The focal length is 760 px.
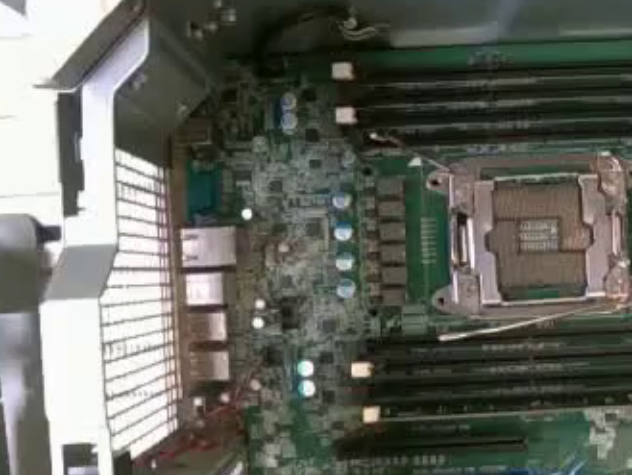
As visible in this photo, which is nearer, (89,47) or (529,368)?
(89,47)

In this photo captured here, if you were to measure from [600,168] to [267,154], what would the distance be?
15.6 cm

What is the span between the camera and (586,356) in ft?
1.11

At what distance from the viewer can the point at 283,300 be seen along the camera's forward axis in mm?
352

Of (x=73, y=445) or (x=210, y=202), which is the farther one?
(x=210, y=202)

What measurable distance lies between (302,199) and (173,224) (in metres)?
0.06

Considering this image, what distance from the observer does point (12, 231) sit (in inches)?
15.55

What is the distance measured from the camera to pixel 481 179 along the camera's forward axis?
0.35 metres

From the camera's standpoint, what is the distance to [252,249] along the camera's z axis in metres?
0.36

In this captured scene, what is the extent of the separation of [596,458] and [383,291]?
0.422 ft

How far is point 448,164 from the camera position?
1.160 ft

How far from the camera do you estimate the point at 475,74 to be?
0.35 metres

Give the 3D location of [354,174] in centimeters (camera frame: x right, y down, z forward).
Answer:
(1.8, -2.9, 35.8)

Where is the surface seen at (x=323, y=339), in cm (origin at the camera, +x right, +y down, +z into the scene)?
(0.4, 4.8, 35.6)

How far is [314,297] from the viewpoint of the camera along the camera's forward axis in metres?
0.36

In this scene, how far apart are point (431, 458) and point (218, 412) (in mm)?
101

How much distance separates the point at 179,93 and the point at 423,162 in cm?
12.1

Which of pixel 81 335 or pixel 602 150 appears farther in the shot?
pixel 602 150

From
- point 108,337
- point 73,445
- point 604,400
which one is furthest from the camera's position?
point 604,400

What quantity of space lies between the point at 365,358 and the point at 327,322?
2.6 cm

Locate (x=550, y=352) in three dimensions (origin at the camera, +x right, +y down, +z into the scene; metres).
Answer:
(0.109, 0.053, 0.340)

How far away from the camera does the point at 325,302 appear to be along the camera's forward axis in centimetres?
35.7

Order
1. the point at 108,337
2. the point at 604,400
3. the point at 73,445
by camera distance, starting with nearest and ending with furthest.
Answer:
1. the point at 73,445
2. the point at 108,337
3. the point at 604,400
